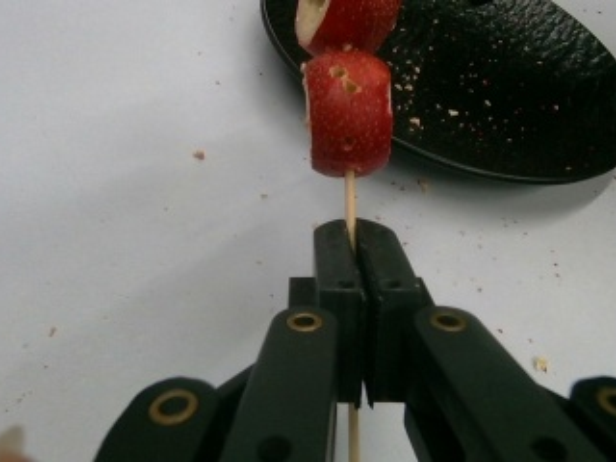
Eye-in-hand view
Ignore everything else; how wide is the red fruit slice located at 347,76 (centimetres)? Just about 1.9 cm.
